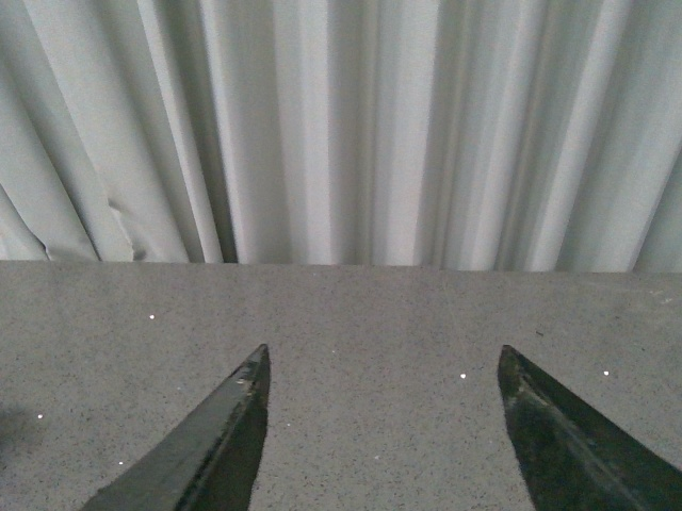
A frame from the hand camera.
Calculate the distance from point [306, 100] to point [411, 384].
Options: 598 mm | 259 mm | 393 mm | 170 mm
393 mm
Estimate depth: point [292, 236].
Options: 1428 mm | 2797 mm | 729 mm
729 mm
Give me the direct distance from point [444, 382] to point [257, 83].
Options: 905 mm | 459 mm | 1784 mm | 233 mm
459 mm
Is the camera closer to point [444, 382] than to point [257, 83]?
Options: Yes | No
Yes
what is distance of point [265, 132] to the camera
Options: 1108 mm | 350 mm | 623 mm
623 mm
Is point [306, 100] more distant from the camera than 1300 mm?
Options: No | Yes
No
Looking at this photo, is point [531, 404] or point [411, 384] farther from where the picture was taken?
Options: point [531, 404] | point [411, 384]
point [411, 384]
